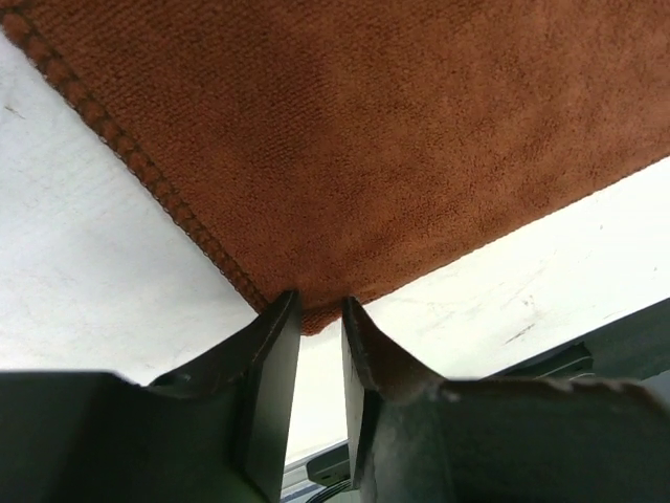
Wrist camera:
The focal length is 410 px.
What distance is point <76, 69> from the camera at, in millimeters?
About 81 millimeters from the camera.
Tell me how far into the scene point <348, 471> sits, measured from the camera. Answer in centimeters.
About 10 centimeters.
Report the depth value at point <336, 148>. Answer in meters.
It's 0.11 meters away.
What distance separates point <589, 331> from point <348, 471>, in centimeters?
Close to 20 centimeters.
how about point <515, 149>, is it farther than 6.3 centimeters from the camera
yep
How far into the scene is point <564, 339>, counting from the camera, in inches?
That's 9 inches.
